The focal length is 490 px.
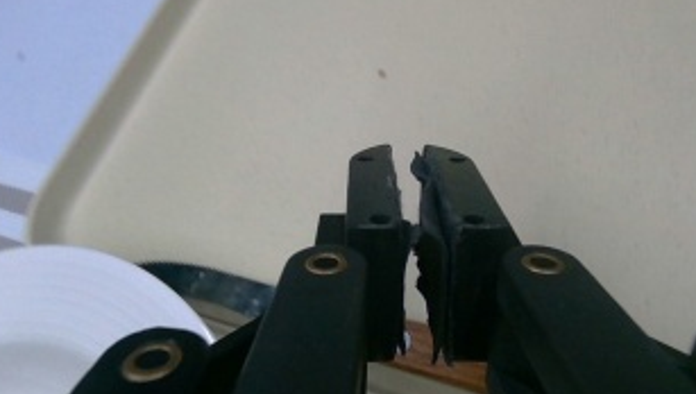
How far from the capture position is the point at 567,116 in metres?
0.151

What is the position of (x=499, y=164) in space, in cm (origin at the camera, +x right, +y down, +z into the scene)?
(4.8, -1.0, 15.1)

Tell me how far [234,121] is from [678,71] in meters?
0.157

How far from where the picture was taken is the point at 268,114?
19.5cm

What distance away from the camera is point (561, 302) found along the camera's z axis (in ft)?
0.207

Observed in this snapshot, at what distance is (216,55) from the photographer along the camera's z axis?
22.3cm

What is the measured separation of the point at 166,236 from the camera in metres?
0.183

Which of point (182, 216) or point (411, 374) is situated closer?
point (411, 374)

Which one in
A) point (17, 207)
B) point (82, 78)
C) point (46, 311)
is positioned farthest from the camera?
point (82, 78)

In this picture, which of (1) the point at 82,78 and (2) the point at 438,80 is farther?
(1) the point at 82,78

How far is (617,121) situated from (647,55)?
27mm

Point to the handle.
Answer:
[450, 365]

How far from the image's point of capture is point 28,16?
0.305 metres

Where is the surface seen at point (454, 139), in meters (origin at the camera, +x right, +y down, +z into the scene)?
(0.035, -0.019, 0.161)

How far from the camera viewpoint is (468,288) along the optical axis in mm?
79

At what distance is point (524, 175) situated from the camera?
0.147 metres

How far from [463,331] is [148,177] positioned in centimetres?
15.9

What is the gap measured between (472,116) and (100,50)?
0.202 m
